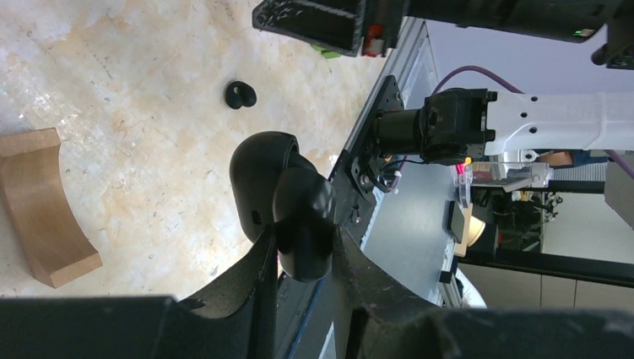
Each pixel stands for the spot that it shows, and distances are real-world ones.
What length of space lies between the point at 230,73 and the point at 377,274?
248mm

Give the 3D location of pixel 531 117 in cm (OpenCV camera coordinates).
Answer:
(23.3, -6.7, 40.1)

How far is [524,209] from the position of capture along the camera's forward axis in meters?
4.764

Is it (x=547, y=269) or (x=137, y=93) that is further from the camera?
(x=547, y=269)

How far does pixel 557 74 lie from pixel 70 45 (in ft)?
2.544

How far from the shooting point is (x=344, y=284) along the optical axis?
9.9 centimetres

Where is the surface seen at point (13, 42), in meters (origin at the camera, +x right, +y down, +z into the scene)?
(-0.150, -0.068, 0.176)

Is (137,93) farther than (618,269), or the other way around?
(618,269)

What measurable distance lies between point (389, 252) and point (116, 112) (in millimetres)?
467

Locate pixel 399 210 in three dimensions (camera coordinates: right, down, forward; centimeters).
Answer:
(14.0, 5.3, 62.3)

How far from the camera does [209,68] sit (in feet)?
0.918

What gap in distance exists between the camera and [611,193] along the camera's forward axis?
1110 mm

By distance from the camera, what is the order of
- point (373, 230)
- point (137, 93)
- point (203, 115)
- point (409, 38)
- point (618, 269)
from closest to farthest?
point (137, 93) < point (203, 115) < point (373, 230) < point (409, 38) < point (618, 269)

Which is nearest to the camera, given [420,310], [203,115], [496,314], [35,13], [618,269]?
[496,314]

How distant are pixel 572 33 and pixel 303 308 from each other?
33.0 centimetres

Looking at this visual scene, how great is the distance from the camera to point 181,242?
263 mm

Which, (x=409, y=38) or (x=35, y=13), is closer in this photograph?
(x=35, y=13)

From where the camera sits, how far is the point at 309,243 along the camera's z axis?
130 mm

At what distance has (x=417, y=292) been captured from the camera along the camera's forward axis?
719 millimetres

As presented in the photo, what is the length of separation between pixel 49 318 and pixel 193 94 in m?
0.258

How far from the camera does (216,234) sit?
0.950 feet

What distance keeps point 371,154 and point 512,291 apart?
4436 millimetres

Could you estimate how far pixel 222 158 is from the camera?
293 mm
